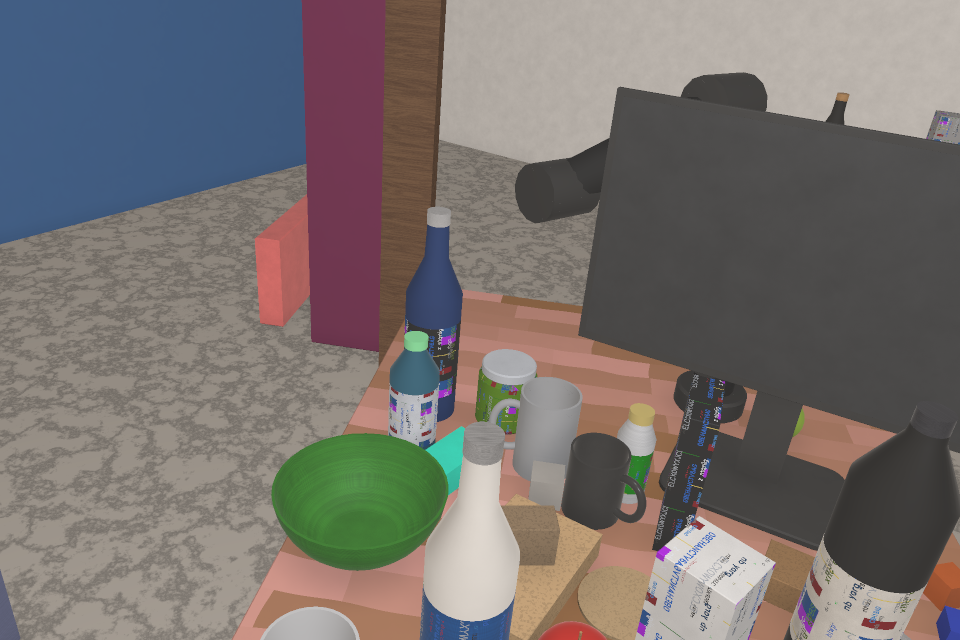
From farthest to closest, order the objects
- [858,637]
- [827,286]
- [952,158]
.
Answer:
[827,286] > [952,158] > [858,637]

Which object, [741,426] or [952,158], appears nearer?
[952,158]

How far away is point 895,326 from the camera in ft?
2.755

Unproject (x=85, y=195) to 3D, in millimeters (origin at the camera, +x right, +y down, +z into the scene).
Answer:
(-1665, -525, 3208)

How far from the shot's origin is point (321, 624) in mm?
676

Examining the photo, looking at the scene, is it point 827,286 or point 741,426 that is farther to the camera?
point 741,426

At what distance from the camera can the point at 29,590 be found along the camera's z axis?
5.055 ft

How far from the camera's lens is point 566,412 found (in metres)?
0.924

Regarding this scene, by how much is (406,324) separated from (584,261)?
2.352m

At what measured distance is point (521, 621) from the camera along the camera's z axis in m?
0.736

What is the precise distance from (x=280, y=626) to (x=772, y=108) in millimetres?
3677

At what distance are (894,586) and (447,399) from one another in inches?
23.26

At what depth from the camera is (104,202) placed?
10.794 ft

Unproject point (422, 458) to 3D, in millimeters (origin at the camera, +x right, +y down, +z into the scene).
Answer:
(-68, 163, 895)

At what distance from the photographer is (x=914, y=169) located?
774mm

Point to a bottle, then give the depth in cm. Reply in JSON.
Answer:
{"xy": [883, 535], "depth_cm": 62.6}

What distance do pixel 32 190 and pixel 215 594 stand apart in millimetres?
2187

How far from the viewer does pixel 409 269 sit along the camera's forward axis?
2173 millimetres
